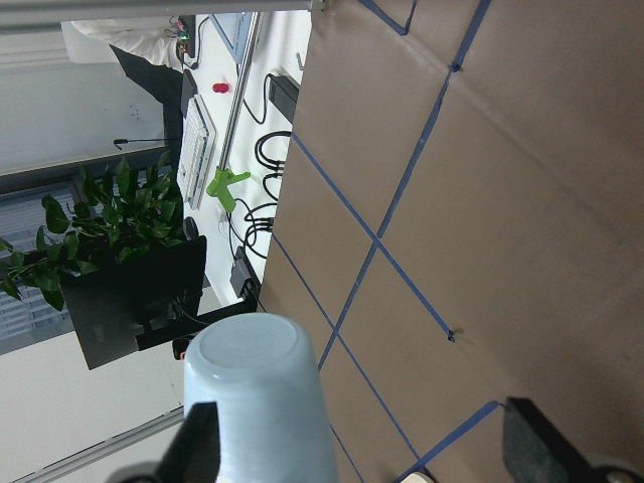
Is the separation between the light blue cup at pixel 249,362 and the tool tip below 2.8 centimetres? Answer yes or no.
no
